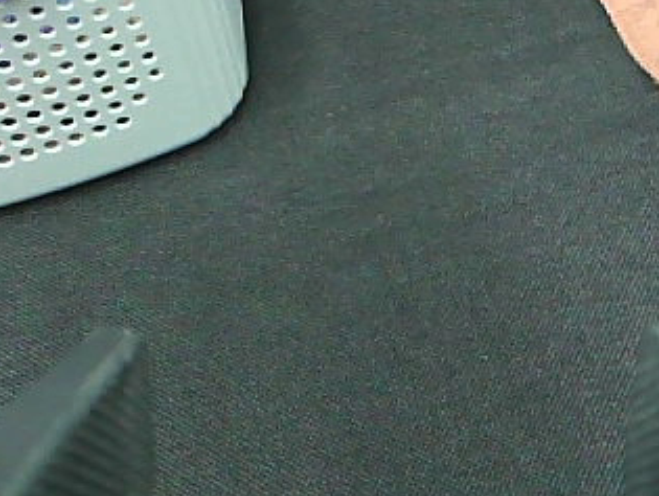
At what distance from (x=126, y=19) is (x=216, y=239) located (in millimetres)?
101

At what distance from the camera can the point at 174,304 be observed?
1.404 feet

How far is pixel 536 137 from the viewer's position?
44.7 centimetres

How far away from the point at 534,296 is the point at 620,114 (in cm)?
10.1

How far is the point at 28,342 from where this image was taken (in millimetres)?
429

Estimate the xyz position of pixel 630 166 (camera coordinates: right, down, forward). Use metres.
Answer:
(0.128, -0.034, 0.431)

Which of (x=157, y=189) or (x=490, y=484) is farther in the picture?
(x=157, y=189)

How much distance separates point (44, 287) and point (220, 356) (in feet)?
0.282

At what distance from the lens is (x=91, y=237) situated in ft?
1.488

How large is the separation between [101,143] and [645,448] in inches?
14.15

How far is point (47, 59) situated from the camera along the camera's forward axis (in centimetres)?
39.8

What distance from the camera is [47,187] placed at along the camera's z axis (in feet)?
1.499

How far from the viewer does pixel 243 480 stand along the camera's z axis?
0.383 metres

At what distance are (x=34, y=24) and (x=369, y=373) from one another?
7.09 inches

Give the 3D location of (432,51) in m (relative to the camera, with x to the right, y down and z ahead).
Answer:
(0.049, -0.094, 0.486)

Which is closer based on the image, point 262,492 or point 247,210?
point 262,492

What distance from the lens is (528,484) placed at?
365mm

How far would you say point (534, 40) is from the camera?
1.573 ft

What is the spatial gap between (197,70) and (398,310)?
0.430 ft

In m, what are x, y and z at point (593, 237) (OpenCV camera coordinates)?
(0.107, -0.004, 0.415)
